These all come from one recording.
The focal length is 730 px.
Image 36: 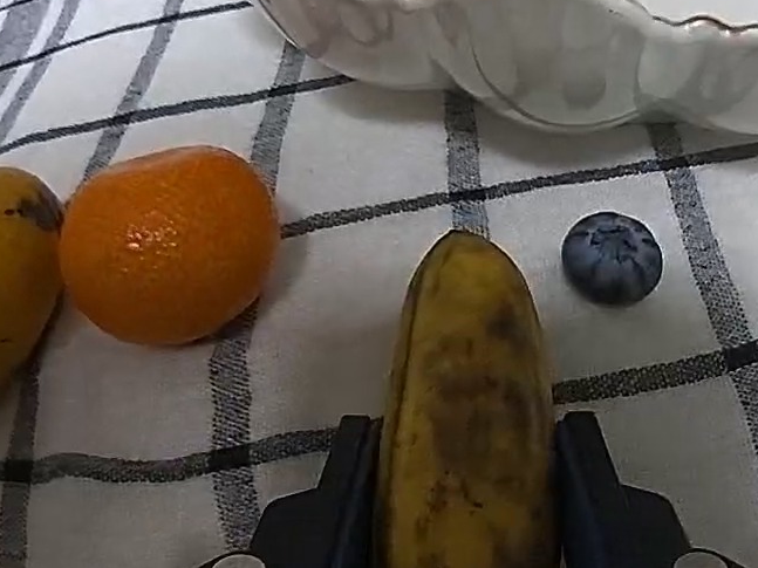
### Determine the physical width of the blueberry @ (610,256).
2.2 cm.

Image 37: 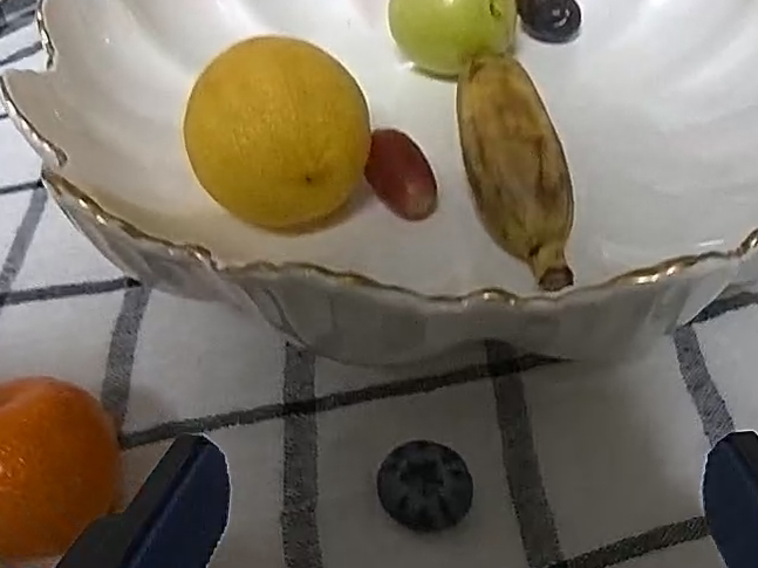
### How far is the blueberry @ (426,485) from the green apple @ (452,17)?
16.9 cm.

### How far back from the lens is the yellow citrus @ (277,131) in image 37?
18.5 cm.

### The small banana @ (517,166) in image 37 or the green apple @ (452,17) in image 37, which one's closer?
The small banana.

